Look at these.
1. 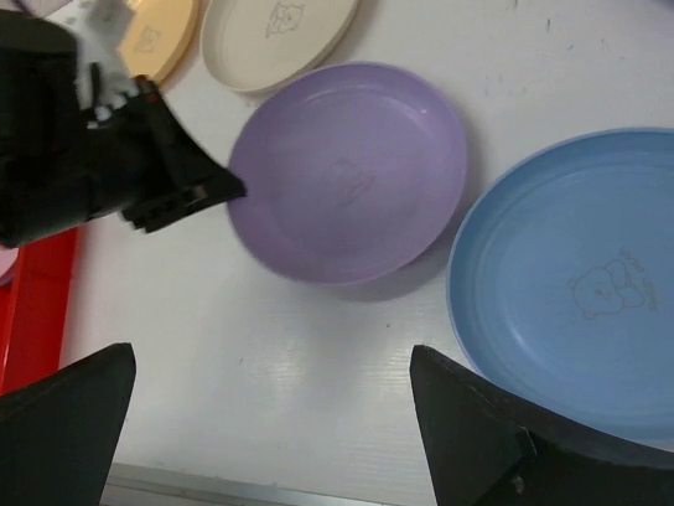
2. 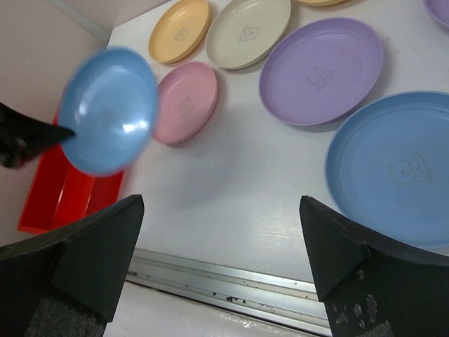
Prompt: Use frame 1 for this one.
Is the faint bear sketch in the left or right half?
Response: right

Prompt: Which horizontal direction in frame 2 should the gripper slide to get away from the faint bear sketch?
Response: left

